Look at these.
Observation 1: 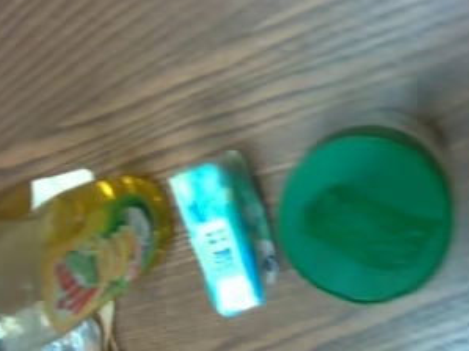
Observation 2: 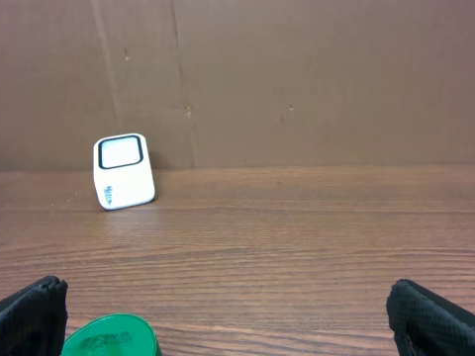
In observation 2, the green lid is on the left.
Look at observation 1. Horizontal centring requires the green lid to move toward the left.
